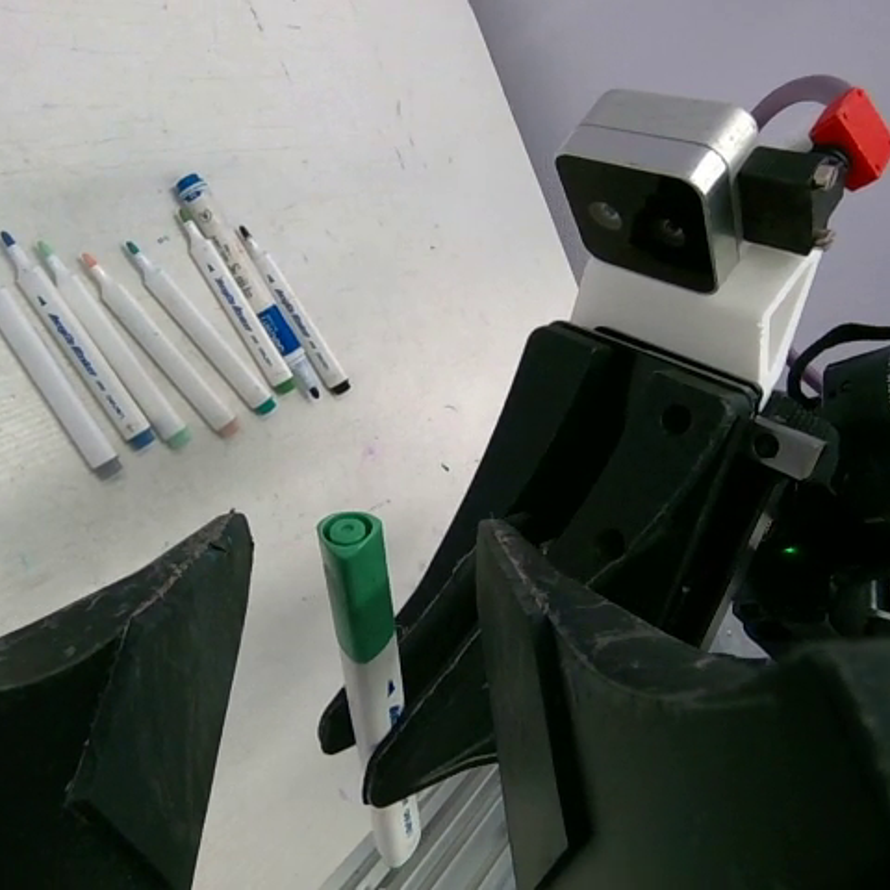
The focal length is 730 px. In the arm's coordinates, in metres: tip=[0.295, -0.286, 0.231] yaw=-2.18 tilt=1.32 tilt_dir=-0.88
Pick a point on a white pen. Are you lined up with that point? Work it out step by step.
White pen: at (2, 306)
Going straight down, the gripper lands at: (1, 610)
Error right in the picture ≈ -0.024 m
Error up in the picture ≈ 0.125 m
Picture right, in the arm's axes = (cos(yaw), sin(yaw)) = (cos(-2.18), sin(-2.18)) = (-0.572, -0.820)
Picture up, in the arm's axes = (-sin(yaw), cos(yaw)) = (0.820, -0.572)
Move = error right × picture right + error up × picture up = -0.024 × (-0.572, -0.820) + 0.125 × (0.820, -0.572) = (0.116, -0.052) m
New position = tip + move = (0.295, -0.286) + (0.116, -0.052) = (0.411, -0.338) m
Distance to move = √(0.116² + (-0.052)²) = 0.127 m
Lined up (within 0.02 m)? 0.127 ≥ 0.02, so no
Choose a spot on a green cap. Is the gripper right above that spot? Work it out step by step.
Green cap: at (349, 536)
Going straight down, the gripper lands at: (1, 610)
Error right in the picture ≈ -0.012 m (measured in the arm's xy plane; from this camera angle, the point appears right of the landing spot)
Error up in the picture ≈ -0.004 m
Picture right, in the arm's axes = (cos(yaw), sin(yaw)) = (cos(-2.18), sin(-2.18)) = (-0.572, -0.820)
Picture up, in the arm's axes = (-sin(yaw), cos(yaw)) = (0.820, -0.572)
Move = error right × picture right + error up × picture up = -0.012 × (-0.572, -0.820) + (-0.004) × (0.820, -0.572) = (0.004, 0.012) m
New position = tip + move = (0.295, -0.286) + (0.004, 0.012) = (0.299, -0.274) m
Distance to move = √(0.004² + 0.012²) = 0.013 m
Lined up (within 0.02 m)? 0.013 < 0.02, so yes
